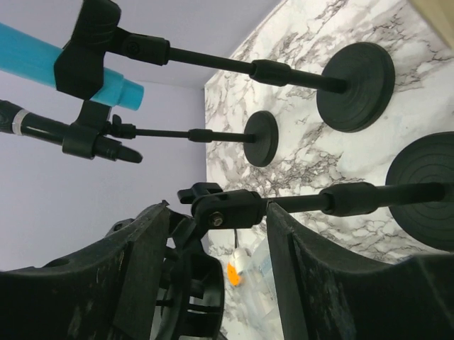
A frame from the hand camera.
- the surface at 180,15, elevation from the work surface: 15.3 cm
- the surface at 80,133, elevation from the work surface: 31.9 cm
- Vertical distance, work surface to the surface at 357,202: 13.0 cm
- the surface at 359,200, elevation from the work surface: 12.8 cm
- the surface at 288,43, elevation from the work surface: 0.0 cm
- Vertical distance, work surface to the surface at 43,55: 33.5 cm
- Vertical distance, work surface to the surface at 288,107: 0.0 cm
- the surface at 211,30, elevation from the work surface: 7.5 cm
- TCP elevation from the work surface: 23.8 cm
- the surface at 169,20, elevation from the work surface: 16.8 cm
